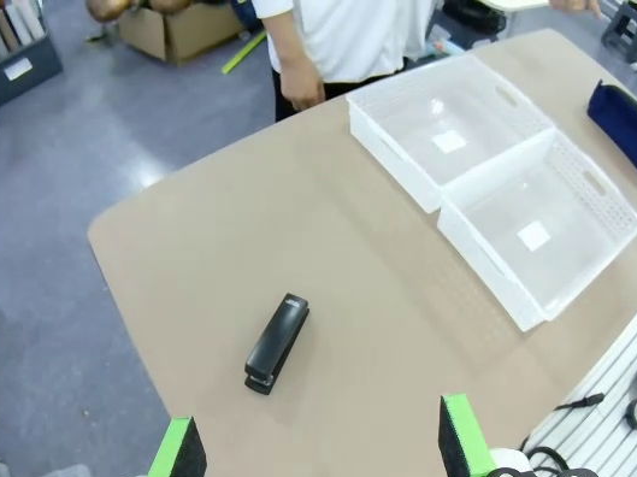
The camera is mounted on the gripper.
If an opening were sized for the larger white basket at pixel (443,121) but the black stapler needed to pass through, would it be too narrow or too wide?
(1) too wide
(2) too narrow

(1) too wide

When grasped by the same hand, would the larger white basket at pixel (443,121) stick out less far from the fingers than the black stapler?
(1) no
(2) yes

(1) no

